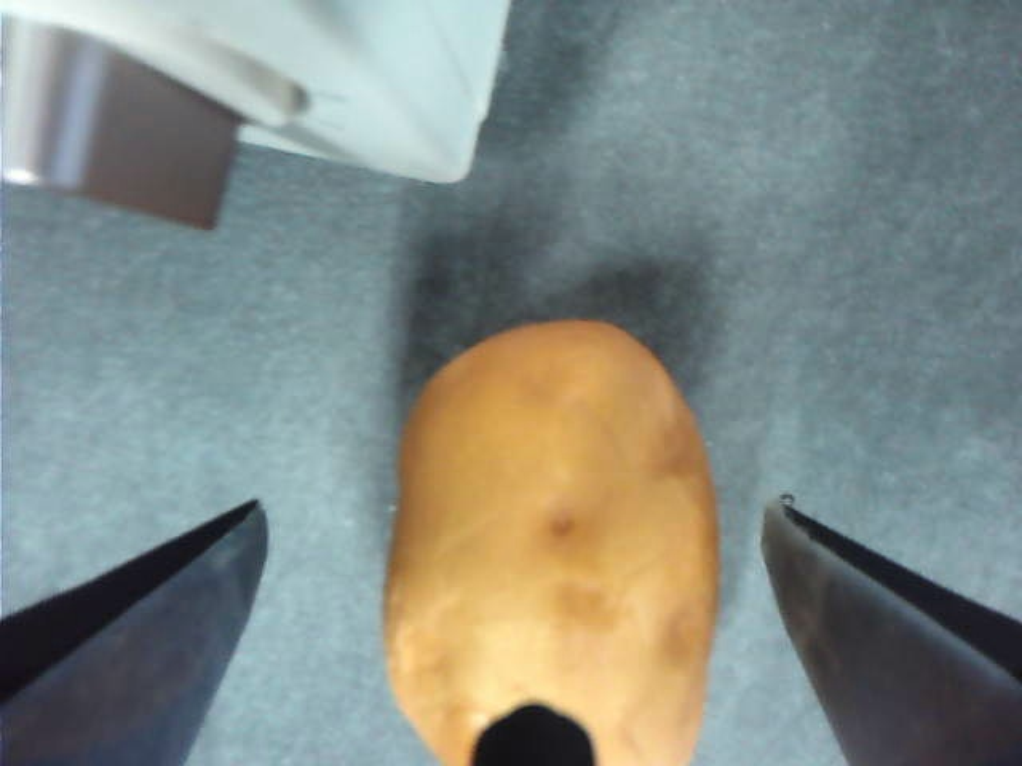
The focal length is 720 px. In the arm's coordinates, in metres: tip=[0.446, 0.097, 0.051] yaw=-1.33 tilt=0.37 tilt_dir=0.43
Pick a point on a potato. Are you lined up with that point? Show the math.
Potato: pixel (551, 544)
Where the gripper would land: (523, 519)
Gap right in the image ≈ 0.006 m
Gap up in the image ≈ 0.003 m
Image right, in the arm's axes = (cos(yaw), sin(yaw)) = (cos(-1.33), sin(-1.33)) = (0.238, -0.971)
Image up, in the arm's axes = (-sin(yaw), cos(yaw)) = (0.971, 0.238)
Move = gap right × image right + gap up × image up = 0.006 × (0.238, -0.971) + 0.003 × (0.971, 0.238) = (0.004, -0.005) m
New position = tip + move = (0.446, 0.097) + (0.004, -0.005) = (0.450, 0.092) m
Distance to move = √(0.004² + (-0.005)²) = 0.006 m
Lined up (within 0.02 m)? 0.006 < 0.02, so yes
